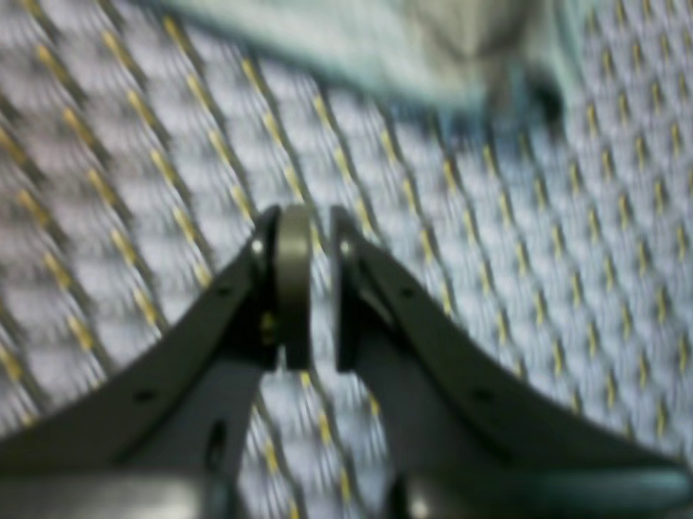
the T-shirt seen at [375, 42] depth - 20.9 cm.
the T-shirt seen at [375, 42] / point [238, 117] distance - 8.3 cm.
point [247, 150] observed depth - 18.9 cm.
